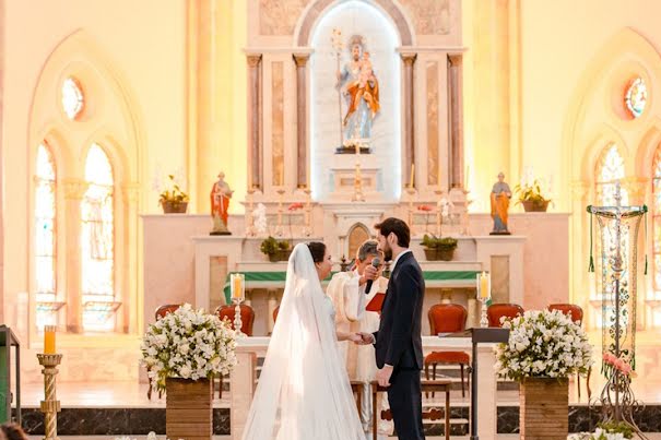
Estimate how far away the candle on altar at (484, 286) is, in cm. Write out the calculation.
Edges: (483, 271), (483, 302)
True size ≈ 33.2 cm
Size in the image = 302 - 271 = 31 px
Focal length ≈ 1260 px
Depth = focal length × true size / size in the image = 1260 × 33.2 / 31 = 1349.4 cm
